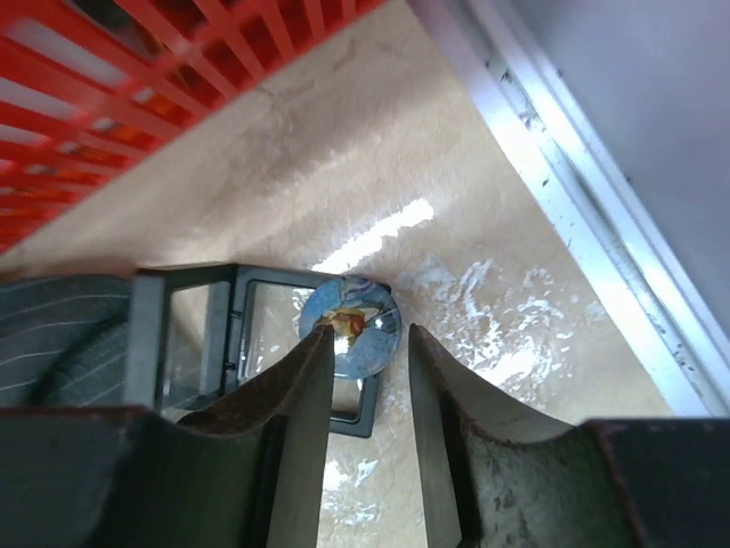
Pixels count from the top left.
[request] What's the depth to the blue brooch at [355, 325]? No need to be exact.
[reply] 7 inches.
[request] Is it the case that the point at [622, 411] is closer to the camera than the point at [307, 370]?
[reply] No.
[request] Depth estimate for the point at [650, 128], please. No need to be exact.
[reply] 7 inches.
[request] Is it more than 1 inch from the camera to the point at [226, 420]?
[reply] Yes.
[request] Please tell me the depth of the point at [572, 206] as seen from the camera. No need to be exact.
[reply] 8 inches.
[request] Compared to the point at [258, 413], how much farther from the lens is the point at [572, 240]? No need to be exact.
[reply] 5 inches.
